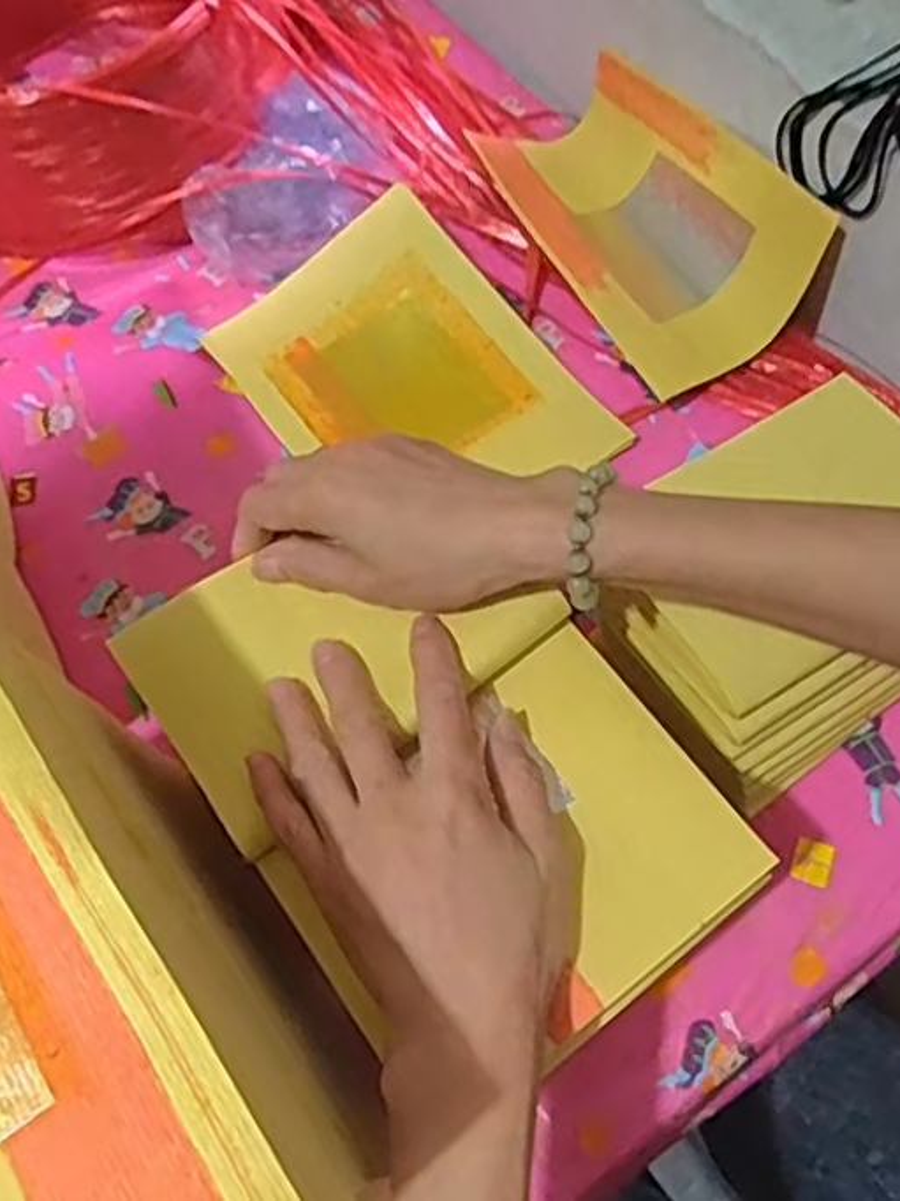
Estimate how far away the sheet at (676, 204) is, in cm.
62.2
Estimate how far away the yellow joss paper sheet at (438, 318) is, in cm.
61.2
